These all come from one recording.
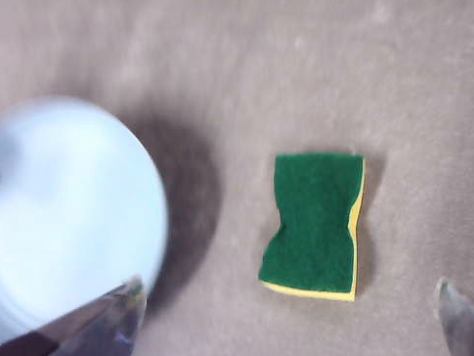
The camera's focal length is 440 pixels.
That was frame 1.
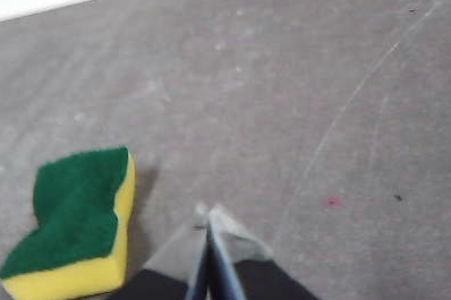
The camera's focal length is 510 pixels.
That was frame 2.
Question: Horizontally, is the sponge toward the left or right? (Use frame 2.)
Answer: left

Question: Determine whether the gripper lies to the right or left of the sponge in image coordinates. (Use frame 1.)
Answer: left

